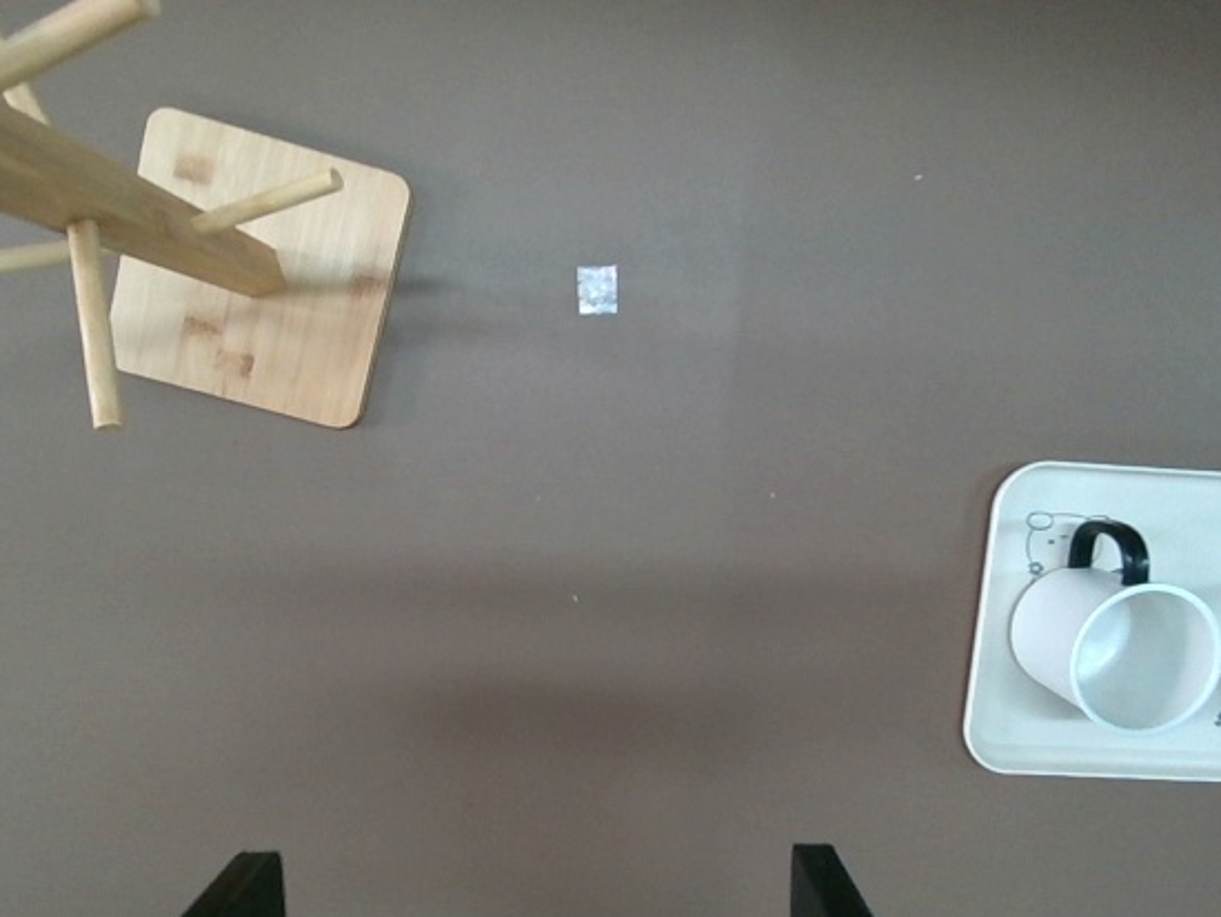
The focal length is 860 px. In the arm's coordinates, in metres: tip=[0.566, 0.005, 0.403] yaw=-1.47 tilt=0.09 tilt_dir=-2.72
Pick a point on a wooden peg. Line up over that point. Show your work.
Wooden peg: pixel (94, 320)
Going straight down, the gripper lands at: (564, 530)
Error right in the picture ≈ -0.165 m
Error up in the picture ≈ 0.119 m
Picture right, in the arm's axes = (cos(yaw), sin(yaw)) = (cos(-1.47), sin(-1.47)) = (0.101, -0.995)
Picture up, in the arm's axes = (-sin(yaw), cos(yaw)) = (0.995, 0.101)
Move = error right * picture right + error up * picture up = -0.165 * (0.101, -0.995) + 0.119 * (0.995, 0.101) = (0.102, 0.176) m
Goal = tip + move = (0.566, 0.005) + (0.102, 0.176) = (0.668, 0.181) m
Length of the move = sqrt(0.102^2 + 0.176^2) = 0.203 m
Already lined up (within 0.02 m)? 0.203 >= 0.02, so no
